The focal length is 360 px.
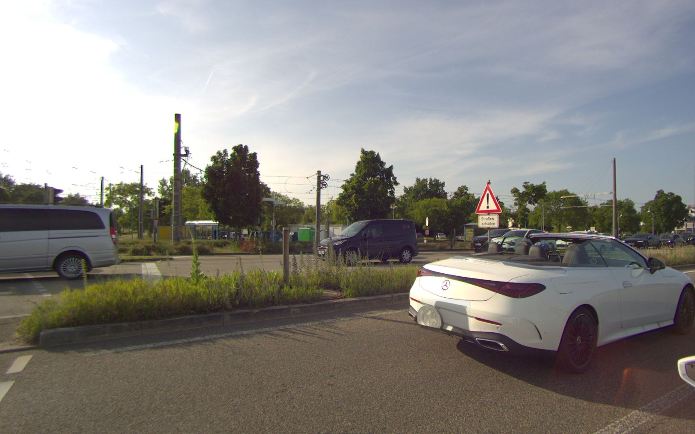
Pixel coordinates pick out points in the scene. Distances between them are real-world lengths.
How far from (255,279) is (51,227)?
22.3 feet

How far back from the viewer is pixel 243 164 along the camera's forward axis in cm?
2984

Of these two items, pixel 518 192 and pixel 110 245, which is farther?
pixel 518 192

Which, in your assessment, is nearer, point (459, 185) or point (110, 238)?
point (110, 238)

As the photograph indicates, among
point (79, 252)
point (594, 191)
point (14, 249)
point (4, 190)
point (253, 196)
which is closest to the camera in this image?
point (14, 249)

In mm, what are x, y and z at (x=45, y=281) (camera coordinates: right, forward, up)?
(-7063, 8261, -1386)

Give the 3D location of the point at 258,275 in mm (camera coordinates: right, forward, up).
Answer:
(-1650, 6413, -965)

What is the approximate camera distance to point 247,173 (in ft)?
95.0

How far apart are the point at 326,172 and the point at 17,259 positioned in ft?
84.5

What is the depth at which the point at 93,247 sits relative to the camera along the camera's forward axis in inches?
379

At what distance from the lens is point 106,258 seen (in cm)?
959

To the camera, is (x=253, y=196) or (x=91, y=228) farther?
(x=253, y=196)

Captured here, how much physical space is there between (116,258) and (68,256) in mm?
1022

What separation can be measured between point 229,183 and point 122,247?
1797 centimetres

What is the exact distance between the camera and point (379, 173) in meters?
31.3

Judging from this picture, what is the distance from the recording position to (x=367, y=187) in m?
26.3

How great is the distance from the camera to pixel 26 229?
8744 millimetres

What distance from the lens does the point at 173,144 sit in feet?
92.1

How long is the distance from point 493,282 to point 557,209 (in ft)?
244

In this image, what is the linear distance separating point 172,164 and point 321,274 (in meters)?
25.5

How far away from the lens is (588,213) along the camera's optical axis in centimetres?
7423

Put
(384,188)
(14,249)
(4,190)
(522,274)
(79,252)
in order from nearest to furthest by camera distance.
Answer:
(522,274), (14,249), (79,252), (384,188), (4,190)

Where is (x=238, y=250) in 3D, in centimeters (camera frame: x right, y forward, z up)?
(-738, 2346, -194)
